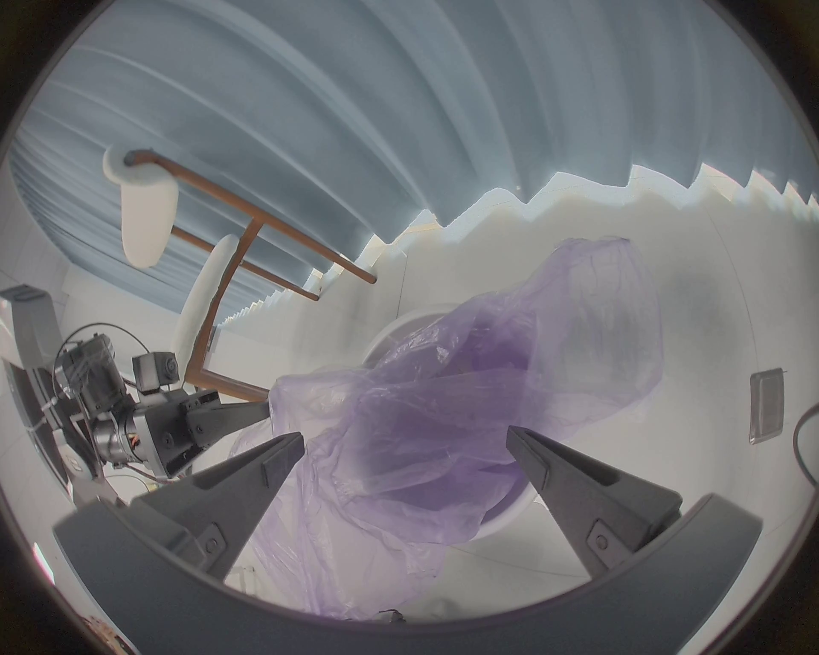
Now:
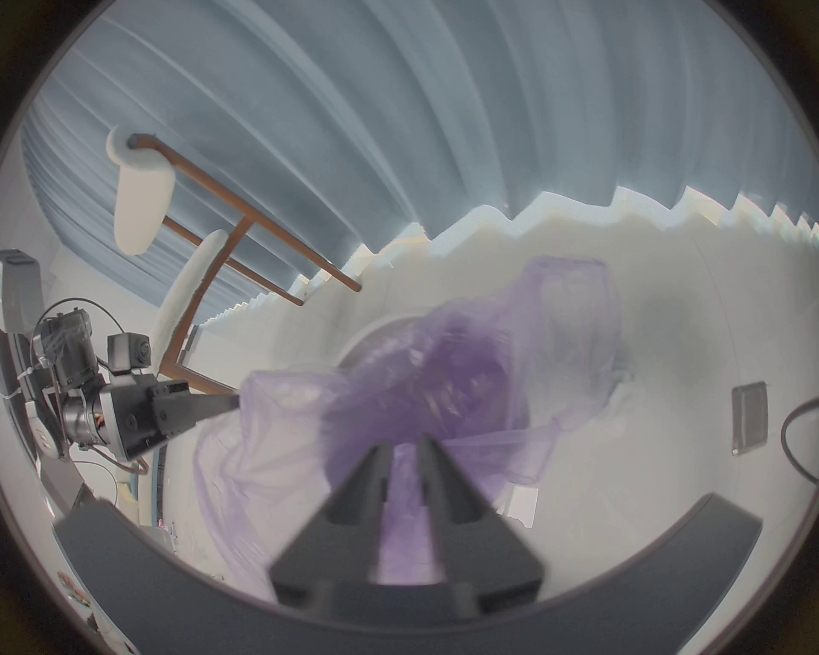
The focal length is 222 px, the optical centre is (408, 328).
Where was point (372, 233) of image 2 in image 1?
[383, 224]
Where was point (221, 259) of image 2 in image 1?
[235, 263]
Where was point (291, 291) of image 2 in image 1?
[305, 286]
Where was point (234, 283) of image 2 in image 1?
[249, 283]
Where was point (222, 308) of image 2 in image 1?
[238, 308]
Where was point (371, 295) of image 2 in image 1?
[387, 286]
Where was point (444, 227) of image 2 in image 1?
[457, 214]
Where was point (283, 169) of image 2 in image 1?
[287, 167]
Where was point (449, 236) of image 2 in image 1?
[462, 222]
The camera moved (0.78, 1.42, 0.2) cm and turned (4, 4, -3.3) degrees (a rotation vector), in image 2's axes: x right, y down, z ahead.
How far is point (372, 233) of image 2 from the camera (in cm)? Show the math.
Match in image 1: (383, 224)
Lens distortion: small
Without the rotation = (383, 224) rotated by (-4, -4, 3.3) degrees = (374, 240)
Disparity in y = 240 - 233 = 7 px, too small to triangulate
Depth ≈ 61.6 cm
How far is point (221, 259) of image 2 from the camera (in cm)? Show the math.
Match in image 1: (235, 263)
Lens distortion: too large to triangulate
Depth ≈ 41.4 cm
